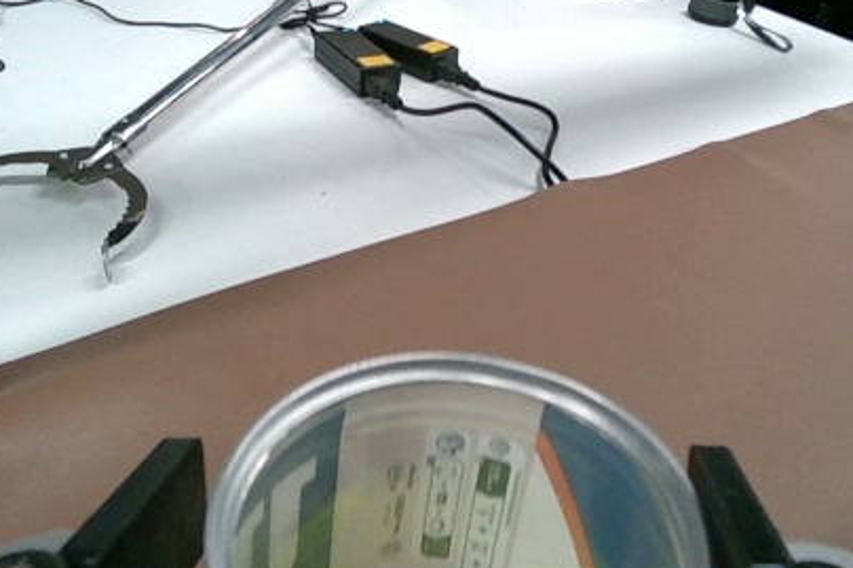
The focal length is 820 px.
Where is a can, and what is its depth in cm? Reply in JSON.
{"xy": [438, 514], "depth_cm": 16.1}
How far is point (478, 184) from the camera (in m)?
0.649
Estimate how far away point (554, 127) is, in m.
0.752
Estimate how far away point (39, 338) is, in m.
0.437
